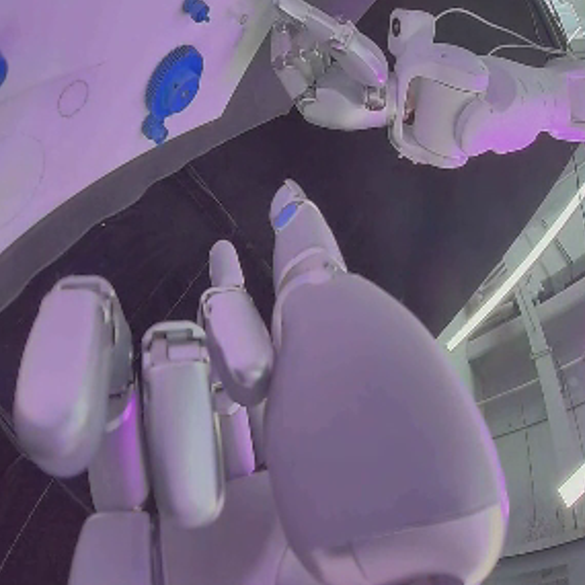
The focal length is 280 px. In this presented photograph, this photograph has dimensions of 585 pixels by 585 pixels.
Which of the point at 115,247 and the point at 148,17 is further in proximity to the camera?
the point at 115,247

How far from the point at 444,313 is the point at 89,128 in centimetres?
137.0

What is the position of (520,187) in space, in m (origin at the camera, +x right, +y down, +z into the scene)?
(1.081, -0.412, 1.016)

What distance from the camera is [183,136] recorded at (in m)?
0.33

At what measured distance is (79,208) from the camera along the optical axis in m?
0.22

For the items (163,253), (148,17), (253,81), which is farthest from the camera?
(163,253)

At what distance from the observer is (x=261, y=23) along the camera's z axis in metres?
0.26

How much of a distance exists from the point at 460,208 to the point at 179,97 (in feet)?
3.84

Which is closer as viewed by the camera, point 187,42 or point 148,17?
point 148,17

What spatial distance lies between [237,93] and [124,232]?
521 millimetres

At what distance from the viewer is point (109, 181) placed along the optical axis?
24.1cm

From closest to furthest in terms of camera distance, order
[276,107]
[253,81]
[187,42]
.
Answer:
[187,42], [253,81], [276,107]

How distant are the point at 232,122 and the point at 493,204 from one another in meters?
1.18

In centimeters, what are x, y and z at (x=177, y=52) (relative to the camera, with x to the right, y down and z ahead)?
(-9.6, -16.0, 18.7)

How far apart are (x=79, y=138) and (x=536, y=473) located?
334.7cm

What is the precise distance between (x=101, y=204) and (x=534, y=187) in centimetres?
163.9

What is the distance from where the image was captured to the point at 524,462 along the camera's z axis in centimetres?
192.5

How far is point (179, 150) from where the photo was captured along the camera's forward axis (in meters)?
0.35

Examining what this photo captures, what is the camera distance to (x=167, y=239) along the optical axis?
2.617 ft

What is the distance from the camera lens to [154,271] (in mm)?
754

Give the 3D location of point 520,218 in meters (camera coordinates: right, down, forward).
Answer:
(1.120, -0.303, 1.070)

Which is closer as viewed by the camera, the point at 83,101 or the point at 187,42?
the point at 83,101

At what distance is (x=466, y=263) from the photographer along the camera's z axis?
1.12 metres
